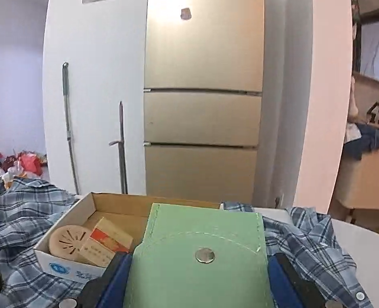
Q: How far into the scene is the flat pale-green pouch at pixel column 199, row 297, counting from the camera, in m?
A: ~0.095 m
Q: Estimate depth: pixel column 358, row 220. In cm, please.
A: ~164.1 cm
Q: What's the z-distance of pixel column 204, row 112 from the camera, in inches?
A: ~42.3 in
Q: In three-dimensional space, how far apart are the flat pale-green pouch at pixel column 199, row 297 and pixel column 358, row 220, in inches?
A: ~83.6 in
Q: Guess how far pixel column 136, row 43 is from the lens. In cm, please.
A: ~149.3 cm
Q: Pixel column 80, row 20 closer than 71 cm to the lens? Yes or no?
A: no
